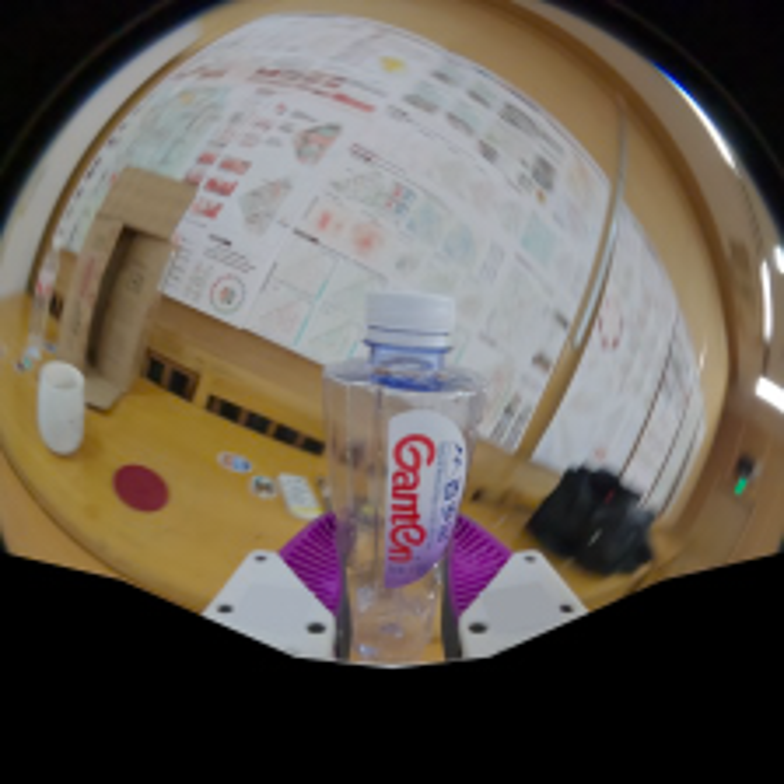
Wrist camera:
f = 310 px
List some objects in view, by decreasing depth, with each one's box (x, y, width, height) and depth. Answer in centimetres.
1. research poster: [532, 206, 154, 277], 103.3 cm
2. black bag: [528, 466, 126, 108], 62.7 cm
3. round sticker: [217, 452, 35, 20], 47.5 cm
4. round sticker: [248, 476, 28, 24], 46.5 cm

